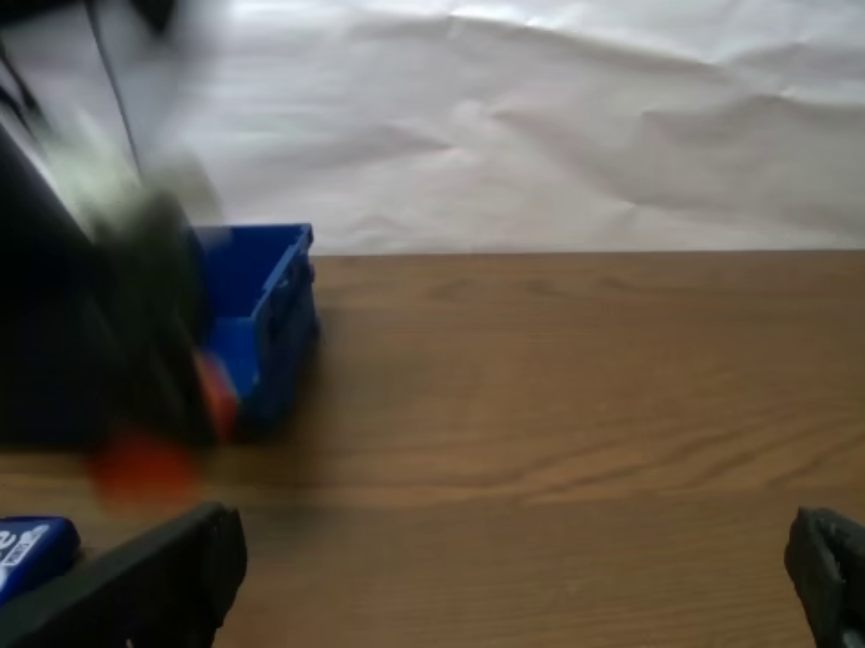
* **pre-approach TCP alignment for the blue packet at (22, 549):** left by 8.8 in and down by 5.4 in
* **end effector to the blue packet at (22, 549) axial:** 4.2 in
